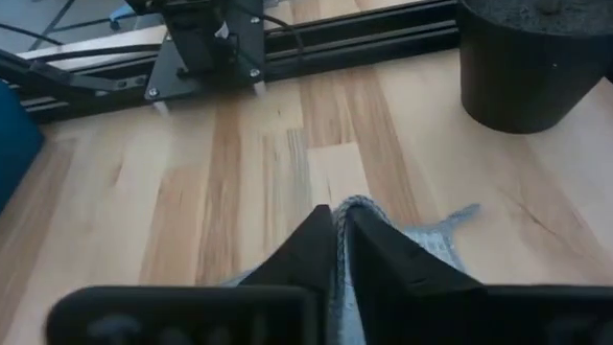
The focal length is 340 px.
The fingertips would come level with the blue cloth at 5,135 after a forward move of 0.20 metres.
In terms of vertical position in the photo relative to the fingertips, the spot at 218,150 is further up.
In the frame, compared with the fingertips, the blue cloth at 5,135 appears higher.
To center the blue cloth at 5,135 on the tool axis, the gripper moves 0.29 metres to the left and 0.03 metres down.
